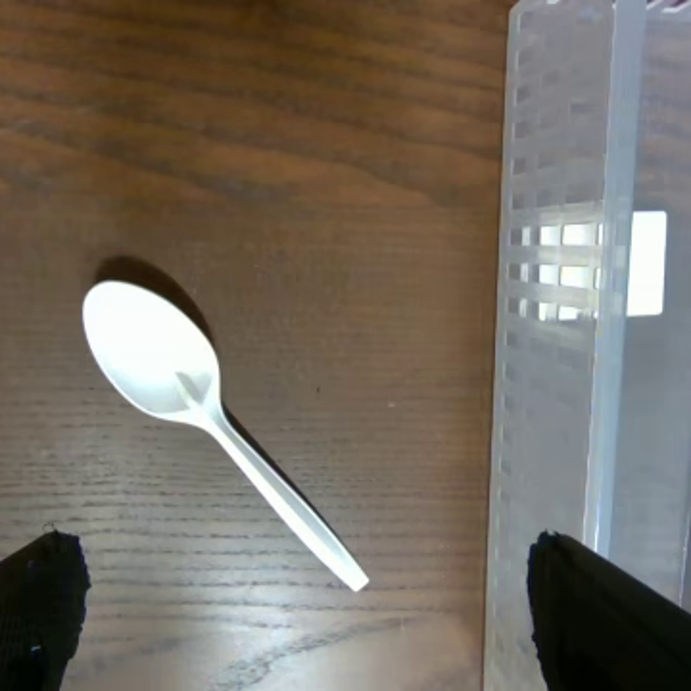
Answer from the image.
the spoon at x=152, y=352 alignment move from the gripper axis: 5.5 centimeters to the left, 3.3 centimeters down.
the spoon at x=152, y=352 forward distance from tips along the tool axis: 13.9 centimeters.
